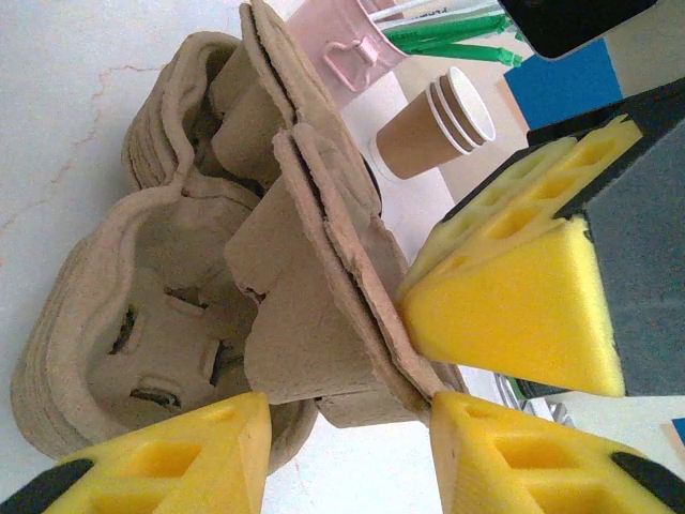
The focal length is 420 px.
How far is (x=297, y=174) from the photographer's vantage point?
0.097 metres

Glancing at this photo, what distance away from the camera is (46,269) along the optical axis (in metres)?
0.195

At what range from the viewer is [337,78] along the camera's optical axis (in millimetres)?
348

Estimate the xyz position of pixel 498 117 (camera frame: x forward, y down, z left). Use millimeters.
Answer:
(632, -210, -234)

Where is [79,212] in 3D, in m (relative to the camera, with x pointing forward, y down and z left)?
(0.216, -0.023, 0.137)

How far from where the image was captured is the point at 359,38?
1.060 feet

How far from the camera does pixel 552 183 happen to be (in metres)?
0.091

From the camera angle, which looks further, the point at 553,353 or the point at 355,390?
the point at 355,390

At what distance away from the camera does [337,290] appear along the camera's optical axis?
88 millimetres

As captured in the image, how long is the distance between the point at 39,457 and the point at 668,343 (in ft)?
0.700

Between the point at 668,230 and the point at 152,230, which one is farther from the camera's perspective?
the point at 152,230

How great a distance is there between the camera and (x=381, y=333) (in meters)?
0.089

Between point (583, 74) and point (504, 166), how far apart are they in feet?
1.856

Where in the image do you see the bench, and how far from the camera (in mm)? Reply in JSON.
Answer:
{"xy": [64, 64], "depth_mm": 242}

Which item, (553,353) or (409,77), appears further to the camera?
(409,77)

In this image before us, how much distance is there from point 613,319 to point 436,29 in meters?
0.323

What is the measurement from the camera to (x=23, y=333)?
0.179 meters

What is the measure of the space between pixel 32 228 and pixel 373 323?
190 millimetres
